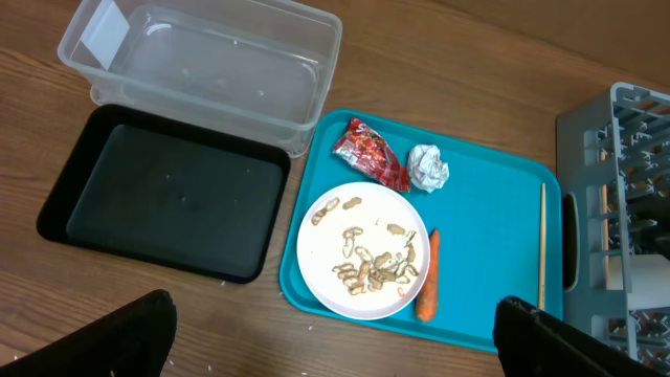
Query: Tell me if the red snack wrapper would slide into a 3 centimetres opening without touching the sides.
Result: nope
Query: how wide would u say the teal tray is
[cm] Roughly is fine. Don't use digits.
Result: forty-one centimetres
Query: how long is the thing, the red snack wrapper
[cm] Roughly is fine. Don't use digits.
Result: twelve centimetres
